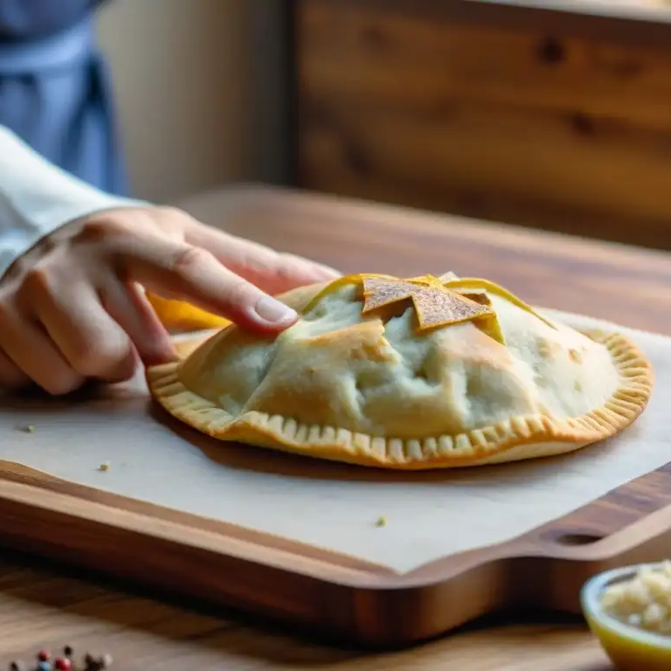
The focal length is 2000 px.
### Tell me the actual length of the golden baked crust at (409, 378). In inches, please. No need to be exact.
8

### What's the distance from my viewpoint to the golden baked crust at (409, 378), in inches? No need to be exact.
33

